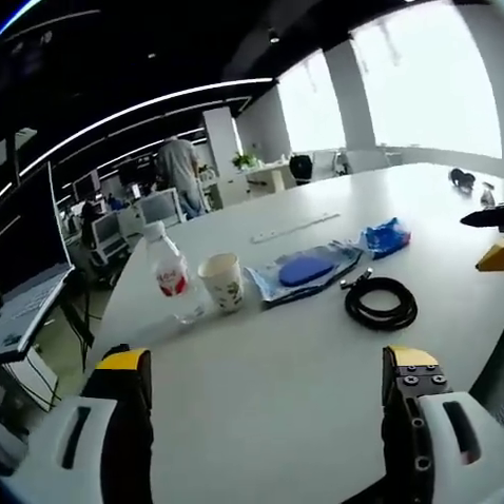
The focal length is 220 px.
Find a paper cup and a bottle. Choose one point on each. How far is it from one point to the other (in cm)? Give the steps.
Paper cup: pixel (220, 276), depth: about 33.1 cm
Bottle: pixel (169, 267), depth: about 31.6 cm
Gap in the image plane: about 7.9 cm
Depth gap = 33.1 - 31.6 = 1.5 cm
Straight-line distance = sqrt(gap in the image plane^2 + depth gap^2) = sqrt(7.9^2 + 1.5^2) = 8.0 cm
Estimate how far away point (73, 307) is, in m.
0.458
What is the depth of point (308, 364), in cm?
24.3
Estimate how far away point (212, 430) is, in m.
0.182
